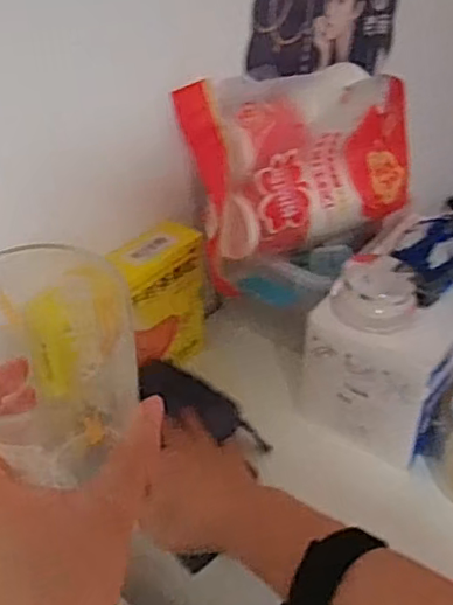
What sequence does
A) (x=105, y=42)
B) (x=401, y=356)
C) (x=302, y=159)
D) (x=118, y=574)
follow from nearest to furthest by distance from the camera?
(x=118, y=574) → (x=401, y=356) → (x=302, y=159) → (x=105, y=42)

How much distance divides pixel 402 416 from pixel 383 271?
0.135 meters

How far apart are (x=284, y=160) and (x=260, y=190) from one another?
0.101 ft

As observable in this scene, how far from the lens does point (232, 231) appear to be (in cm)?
54.0

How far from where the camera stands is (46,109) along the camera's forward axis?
90.2cm

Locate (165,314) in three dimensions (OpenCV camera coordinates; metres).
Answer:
(-0.048, 0.008, 0.565)

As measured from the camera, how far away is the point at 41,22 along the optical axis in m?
0.868

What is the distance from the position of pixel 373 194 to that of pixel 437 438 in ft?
0.729

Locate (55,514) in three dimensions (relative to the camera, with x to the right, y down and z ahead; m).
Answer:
(-0.065, 0.080, 0.281)

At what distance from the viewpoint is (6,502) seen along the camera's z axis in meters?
0.282

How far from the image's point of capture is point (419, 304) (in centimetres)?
52.7

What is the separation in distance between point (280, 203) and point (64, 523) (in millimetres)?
320

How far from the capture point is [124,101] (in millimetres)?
924

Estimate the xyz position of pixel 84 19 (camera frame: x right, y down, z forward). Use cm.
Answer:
(-18.0, -36.4, 87.8)

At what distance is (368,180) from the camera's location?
612 millimetres

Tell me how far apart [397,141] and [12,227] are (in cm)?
49.5

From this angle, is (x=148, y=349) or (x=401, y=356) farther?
(x=148, y=349)

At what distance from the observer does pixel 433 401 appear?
0.508m

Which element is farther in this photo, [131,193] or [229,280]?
[131,193]

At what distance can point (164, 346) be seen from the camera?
0.577 meters

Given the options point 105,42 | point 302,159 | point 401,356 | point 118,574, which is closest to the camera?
point 118,574

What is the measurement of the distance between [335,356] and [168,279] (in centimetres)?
14.3

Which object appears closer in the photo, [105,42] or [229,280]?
[229,280]
